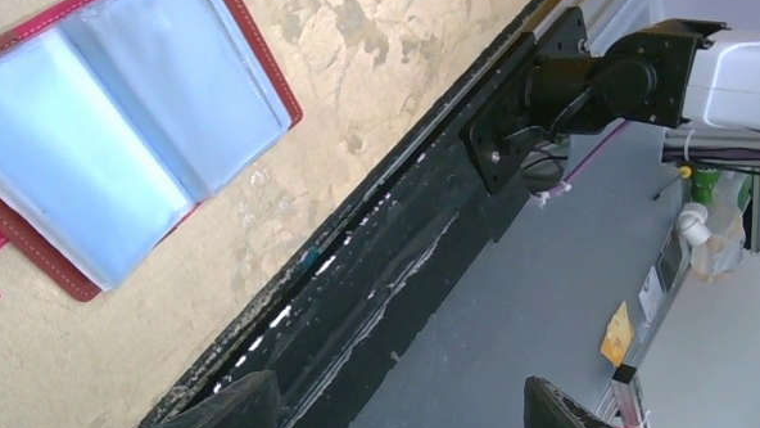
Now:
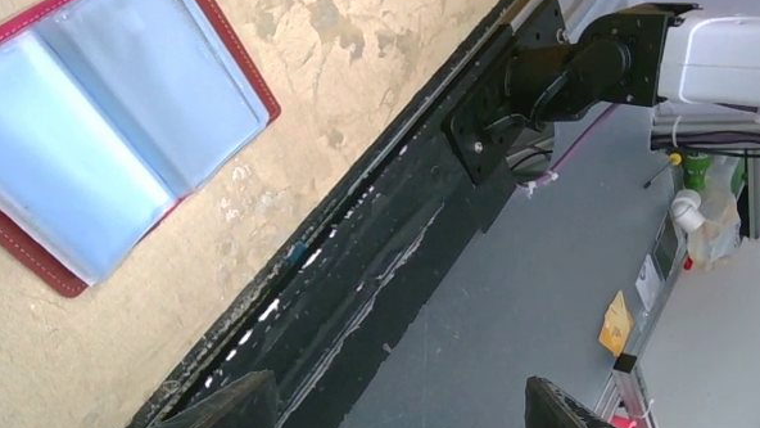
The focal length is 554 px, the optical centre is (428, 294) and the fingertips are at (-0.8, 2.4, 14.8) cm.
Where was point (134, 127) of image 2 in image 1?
[155, 130]
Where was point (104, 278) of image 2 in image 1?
[118, 283]
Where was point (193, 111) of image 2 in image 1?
[216, 114]
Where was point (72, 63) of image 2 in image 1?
[97, 63]
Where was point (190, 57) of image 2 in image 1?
[216, 59]
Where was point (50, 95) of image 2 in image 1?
[73, 96]
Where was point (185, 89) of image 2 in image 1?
[209, 92]
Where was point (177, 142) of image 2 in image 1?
[198, 146]
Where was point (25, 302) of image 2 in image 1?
[37, 306]
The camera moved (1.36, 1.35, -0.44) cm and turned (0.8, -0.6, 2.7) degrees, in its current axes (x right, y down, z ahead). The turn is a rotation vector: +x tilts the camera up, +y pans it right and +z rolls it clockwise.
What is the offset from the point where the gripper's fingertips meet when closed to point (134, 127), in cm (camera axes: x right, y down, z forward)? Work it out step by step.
Match in image 1: (155, 130)
Lens distortion: small
With the camera's turn undone = (155, 130) rotated by (-0.8, 0.6, -2.7) degrees = (156, 152)
Parallax in y = 152 - 127 = 25 px
Pixels from centre = 152 - 294 = -142 px
Depth = (focal length · move down - pixels from centre · move ahead) / parallax = (554 · 1.35 - (-142) · (-0.44)) / 25 = (747.9 - 62.48) / 25 = 685.42 / 25 = 27.4 cm
Right of the camera ≈ -14.7 cm
Down from the camera ≈ -8.3 cm
From the fingertips = (right, down, depth) - fingertips = (-14.7, -8.3, 27.4) - (-0.8, 2.4, 14.8) = (-13.9, -10.7, 12.6) cm
Would closing now pinch that exact spot? no
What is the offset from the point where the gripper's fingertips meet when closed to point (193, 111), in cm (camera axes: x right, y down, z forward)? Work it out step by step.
Match in image 1: (216, 114)
Lens distortion: small
With the camera's turn undone = (216, 114) rotated by (-0.8, 0.6, -2.7) degrees = (216, 133)
Parallax in x = 216 - 193 = 23 px
Pixels from centre = 216 - 428 = -212 px
Depth = (focal length · move right - pixels from centre · move ahead) / parallax = (554 · 1.36 - (-212) · (-0.44)) / 23 = (753.44 - 93.28) / 23 = 660.16 / 23 = 28.7 cm
Right of the camera ≈ -12.3 cm
Down from the camera ≈ -9.6 cm
From the fingertips = (right, down, depth) - fingertips = (-12.3, -9.6, 28.7) - (-0.8, 2.4, 14.8) = (-11.5, -12.0, 13.9) cm
Would closing now pinch that exact spot? no
